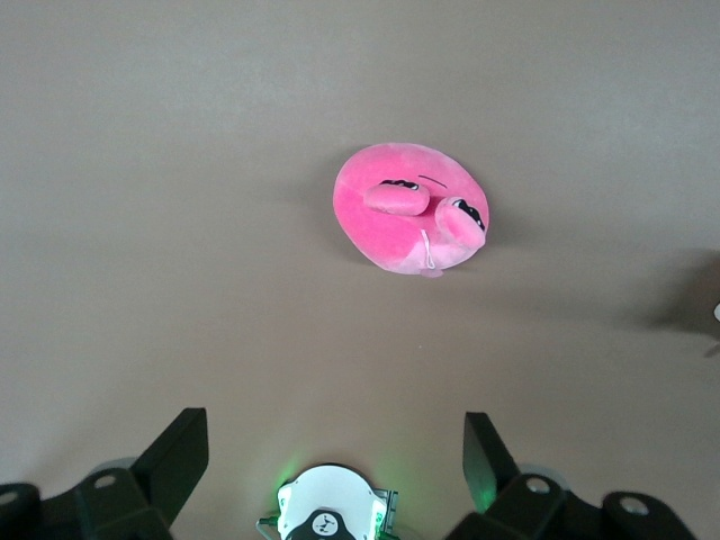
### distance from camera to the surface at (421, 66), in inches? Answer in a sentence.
The surface at (421, 66) lies at roughly 21.0 in from the camera.

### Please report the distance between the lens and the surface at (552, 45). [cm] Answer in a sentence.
Looking through the camera, the surface at (552, 45) is about 51.2 cm away.

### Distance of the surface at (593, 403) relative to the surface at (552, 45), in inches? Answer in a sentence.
As the crow flies, the surface at (552, 45) to the surface at (593, 403) is 19.4 in.

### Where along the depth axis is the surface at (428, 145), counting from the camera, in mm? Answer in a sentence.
The surface at (428, 145) lies at roughly 558 mm from the camera.

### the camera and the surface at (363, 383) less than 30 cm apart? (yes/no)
No.

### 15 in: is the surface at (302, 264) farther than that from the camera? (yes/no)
Yes.

